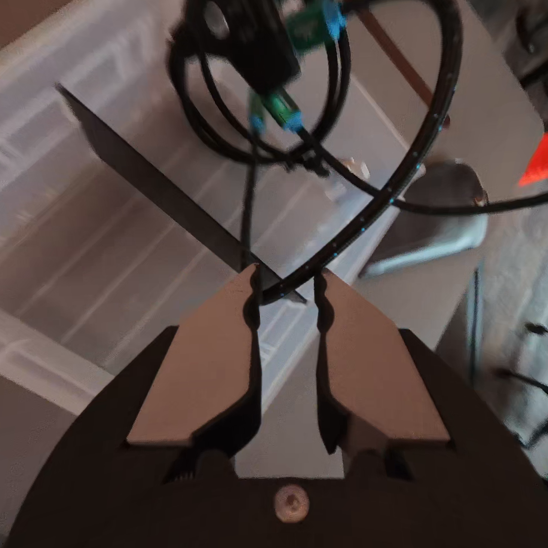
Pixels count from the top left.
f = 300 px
**Question:** Is the distance from the camera to the dark divider at (164,186) greater than the distance to the black HDMI switch at (238,15)? Answer yes or no.
**Answer:** Yes.

**Question:** Let me know the depth of pixel (6,259).
**Answer:** Approximately 231 millimetres.

**Question:** Judging from the image, how far is the black HDMI switch at (238,15) from pixel (98,3)?
**Answer:** Approximately 88 millimetres.

**Question:** Checking: how far is pixel (246,186) from my camera right now?
**Answer:** Approximately 292 millimetres.

